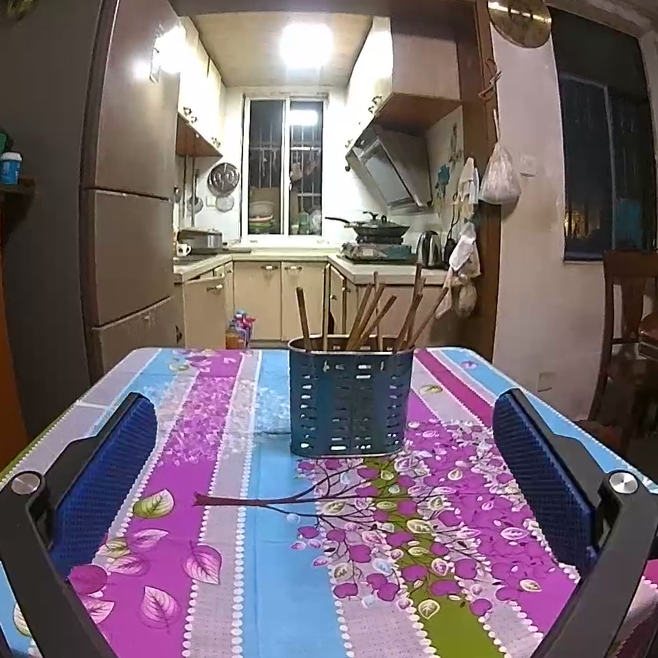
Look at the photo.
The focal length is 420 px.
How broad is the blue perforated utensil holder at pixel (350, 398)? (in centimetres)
Around 14.3 cm.
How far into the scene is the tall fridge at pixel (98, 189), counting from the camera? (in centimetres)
Around 93.8 cm.
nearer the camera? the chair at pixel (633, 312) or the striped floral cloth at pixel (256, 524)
The striped floral cloth.
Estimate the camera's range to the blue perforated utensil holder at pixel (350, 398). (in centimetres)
Around 47.8 cm.
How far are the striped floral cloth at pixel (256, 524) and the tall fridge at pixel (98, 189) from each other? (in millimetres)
Around 889 mm.
